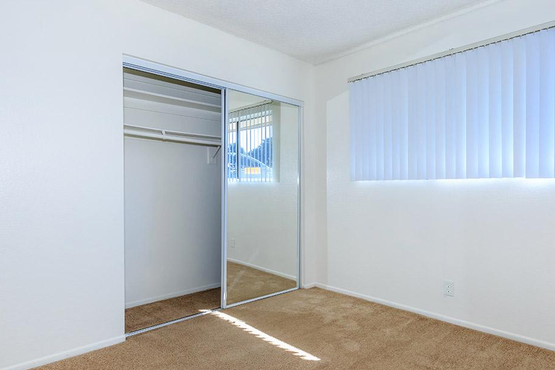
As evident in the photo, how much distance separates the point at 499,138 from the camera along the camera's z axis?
2.72m

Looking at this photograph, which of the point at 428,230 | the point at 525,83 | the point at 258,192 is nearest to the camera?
the point at 525,83

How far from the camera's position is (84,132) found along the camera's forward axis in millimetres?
2759

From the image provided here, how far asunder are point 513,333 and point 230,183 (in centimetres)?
268

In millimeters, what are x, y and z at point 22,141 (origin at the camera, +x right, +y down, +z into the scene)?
(-1602, -272, 2519)

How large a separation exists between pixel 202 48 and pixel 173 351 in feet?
8.19

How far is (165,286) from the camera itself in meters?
3.99

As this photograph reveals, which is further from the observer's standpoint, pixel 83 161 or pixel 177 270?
pixel 177 270

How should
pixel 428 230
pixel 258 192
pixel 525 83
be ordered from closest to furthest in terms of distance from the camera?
pixel 525 83
pixel 428 230
pixel 258 192

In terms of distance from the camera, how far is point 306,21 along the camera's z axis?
3.30 metres

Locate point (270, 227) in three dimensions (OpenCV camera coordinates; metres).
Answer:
(-0.06, 0.45, 3.97)

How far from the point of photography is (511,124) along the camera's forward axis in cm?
267

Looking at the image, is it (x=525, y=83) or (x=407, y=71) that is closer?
(x=525, y=83)

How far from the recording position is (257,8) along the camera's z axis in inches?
122

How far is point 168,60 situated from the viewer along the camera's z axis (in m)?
3.17

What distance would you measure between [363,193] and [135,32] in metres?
2.48

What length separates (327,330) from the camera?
2.99 meters

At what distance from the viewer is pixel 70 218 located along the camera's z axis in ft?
8.81

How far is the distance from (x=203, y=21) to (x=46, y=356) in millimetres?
2825

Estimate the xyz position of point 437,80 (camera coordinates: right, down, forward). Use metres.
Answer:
(1.39, -0.91, 3.14)

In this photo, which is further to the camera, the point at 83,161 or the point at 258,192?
the point at 258,192

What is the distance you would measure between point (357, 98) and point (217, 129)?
157cm

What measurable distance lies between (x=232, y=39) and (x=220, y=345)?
2714mm
